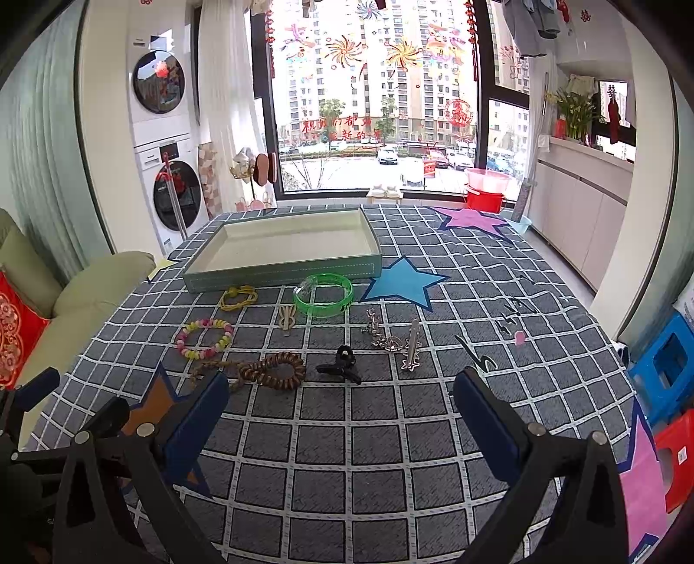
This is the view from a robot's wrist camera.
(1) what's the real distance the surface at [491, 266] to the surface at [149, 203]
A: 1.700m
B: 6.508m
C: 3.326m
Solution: A: 1.700m
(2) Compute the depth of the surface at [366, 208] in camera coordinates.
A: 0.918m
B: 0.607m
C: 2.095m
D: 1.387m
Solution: B: 0.607m
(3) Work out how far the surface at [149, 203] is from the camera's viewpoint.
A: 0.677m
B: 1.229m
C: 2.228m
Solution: B: 1.229m
